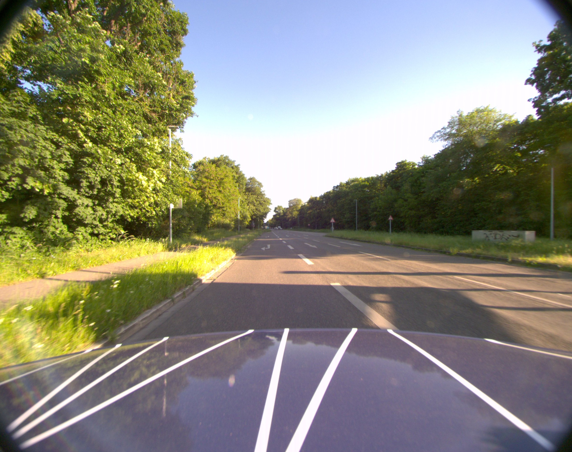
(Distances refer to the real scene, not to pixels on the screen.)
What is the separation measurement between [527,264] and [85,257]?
54.0 ft

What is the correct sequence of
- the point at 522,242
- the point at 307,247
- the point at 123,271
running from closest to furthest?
the point at 123,271 → the point at 522,242 → the point at 307,247

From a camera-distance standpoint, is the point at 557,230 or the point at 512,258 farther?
the point at 557,230

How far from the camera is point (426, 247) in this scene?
11491 millimetres

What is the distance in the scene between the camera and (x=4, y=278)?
18.0 ft

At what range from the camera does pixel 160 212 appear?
13.4 meters

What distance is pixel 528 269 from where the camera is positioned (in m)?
6.69

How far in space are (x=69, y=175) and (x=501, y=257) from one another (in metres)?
18.1

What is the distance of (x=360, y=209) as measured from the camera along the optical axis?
2071 inches

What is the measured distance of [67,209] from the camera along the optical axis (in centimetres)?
825

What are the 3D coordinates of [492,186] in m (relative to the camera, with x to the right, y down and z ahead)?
(24.68, -4.99, 24.18)

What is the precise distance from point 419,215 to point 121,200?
36.9m

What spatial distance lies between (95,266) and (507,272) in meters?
14.5

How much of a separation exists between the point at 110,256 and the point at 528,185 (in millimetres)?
34939

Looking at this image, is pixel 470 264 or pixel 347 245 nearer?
pixel 470 264

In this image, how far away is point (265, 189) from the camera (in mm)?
69233

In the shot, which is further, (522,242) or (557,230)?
(557,230)

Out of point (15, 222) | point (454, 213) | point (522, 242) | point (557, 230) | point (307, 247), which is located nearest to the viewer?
point (15, 222)

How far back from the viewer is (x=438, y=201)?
31.2 m

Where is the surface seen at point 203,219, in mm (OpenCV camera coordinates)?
(-9740, -1030, 23498)

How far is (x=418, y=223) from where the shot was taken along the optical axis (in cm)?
3294

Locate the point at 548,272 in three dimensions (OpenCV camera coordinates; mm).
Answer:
(8100, 1374, 6229)

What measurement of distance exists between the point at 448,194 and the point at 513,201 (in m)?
5.69
